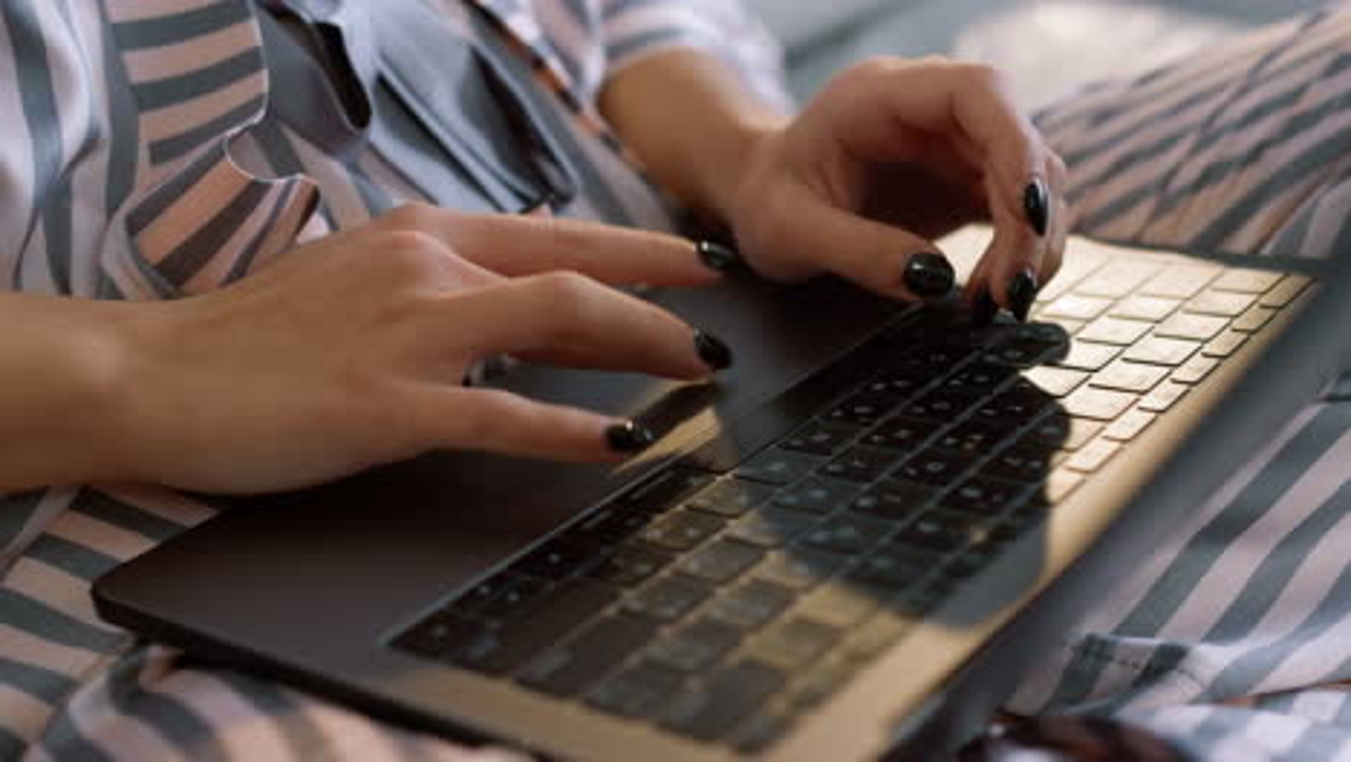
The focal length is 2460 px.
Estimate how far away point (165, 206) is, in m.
0.711
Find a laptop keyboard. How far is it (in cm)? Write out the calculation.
Pixel: (844, 503)
Edges: (463, 668), (1294, 278)
Size in pixels = √((1294 - 463)² + (668 - 278)²) = 918 px
Real size ≈ 23.0 cm
Depth = focal length · real size / size in pixels = 2460 · 23.0 / 918 = 61.6 cm
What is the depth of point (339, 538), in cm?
64.4
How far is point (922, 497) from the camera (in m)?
0.617
